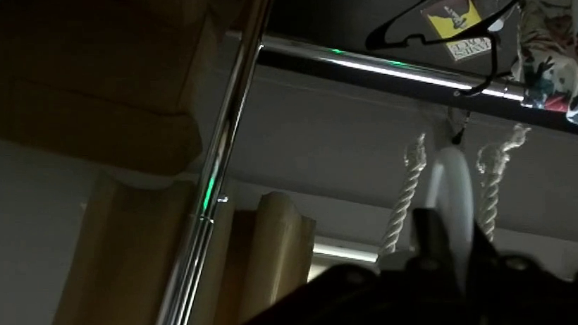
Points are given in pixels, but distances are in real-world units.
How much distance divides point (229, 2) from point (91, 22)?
1.006ft

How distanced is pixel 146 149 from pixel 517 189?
3.671 feet

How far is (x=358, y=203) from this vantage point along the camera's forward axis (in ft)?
4.966

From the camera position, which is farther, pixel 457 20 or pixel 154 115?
pixel 154 115

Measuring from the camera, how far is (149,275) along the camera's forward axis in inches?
48.28

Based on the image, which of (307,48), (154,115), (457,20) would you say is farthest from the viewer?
(154,115)

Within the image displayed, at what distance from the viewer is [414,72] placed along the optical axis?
61.3cm

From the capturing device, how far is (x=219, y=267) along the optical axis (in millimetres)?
1211

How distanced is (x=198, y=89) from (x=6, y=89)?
1.289ft

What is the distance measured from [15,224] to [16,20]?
568mm

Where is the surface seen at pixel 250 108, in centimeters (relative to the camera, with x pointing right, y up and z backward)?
(-11.7, 16.9, -165.9)

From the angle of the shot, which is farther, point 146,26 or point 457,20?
point 146,26

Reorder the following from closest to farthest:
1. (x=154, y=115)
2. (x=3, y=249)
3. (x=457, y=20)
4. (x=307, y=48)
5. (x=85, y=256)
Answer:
(x=307, y=48)
(x=457, y=20)
(x=154, y=115)
(x=85, y=256)
(x=3, y=249)

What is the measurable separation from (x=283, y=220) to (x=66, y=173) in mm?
671

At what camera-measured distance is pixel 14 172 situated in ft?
5.074

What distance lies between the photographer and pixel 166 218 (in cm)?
130.5

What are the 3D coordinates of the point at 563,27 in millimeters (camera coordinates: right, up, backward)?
(347, 171, -630)

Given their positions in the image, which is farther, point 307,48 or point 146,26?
point 146,26

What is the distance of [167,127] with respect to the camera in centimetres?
115.8

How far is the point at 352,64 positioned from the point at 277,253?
722 mm

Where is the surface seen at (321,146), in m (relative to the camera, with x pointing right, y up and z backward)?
(0.102, 0.048, -1.614)

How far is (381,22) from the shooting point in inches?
41.18

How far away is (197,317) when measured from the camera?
1.133 meters
